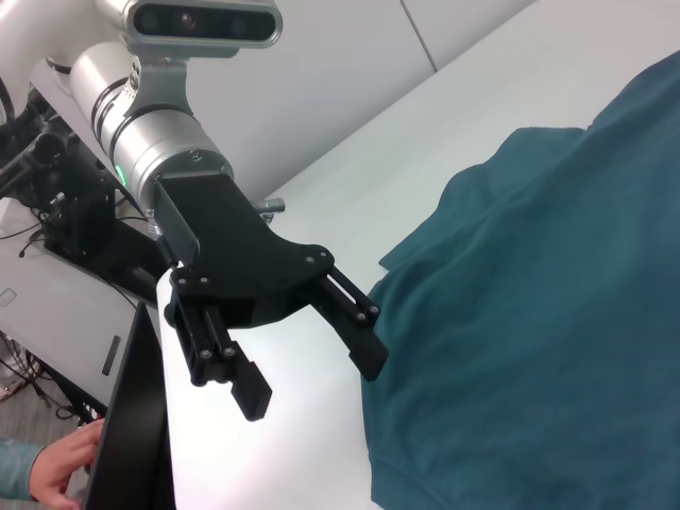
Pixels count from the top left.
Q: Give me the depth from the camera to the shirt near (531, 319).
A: 41.3 cm
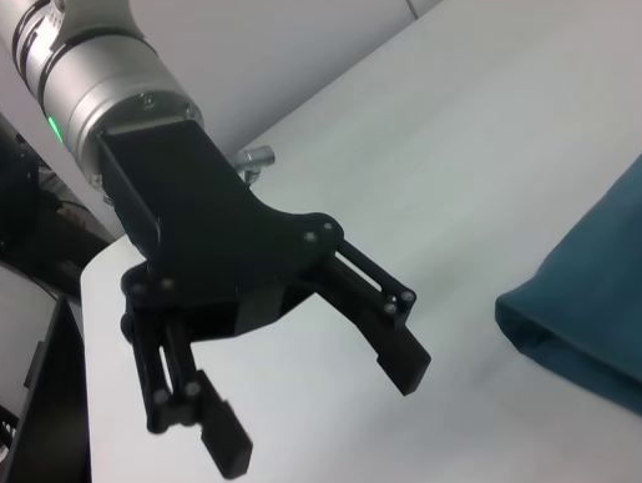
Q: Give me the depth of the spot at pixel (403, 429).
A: 38.4 cm
